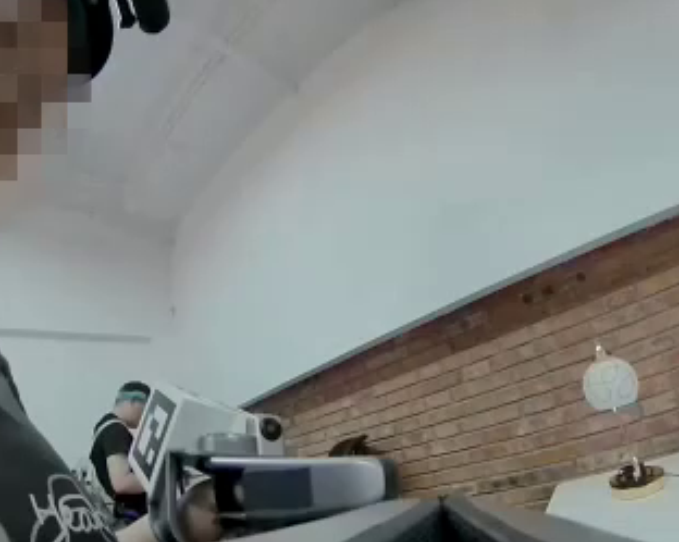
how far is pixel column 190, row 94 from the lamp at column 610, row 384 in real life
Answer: 2.551m
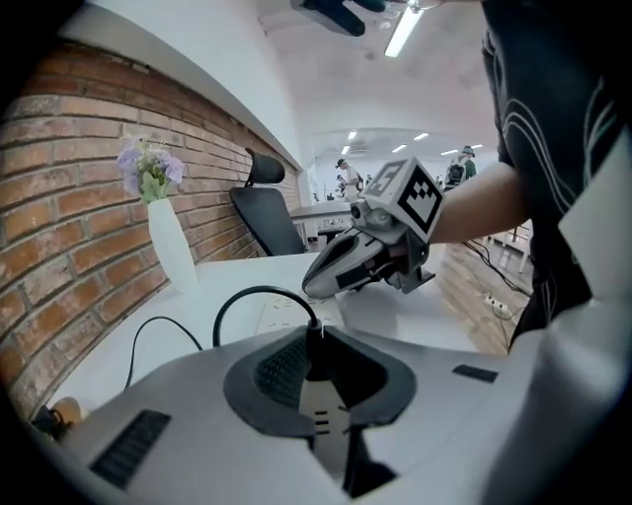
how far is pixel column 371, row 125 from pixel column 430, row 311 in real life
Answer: 3.302m
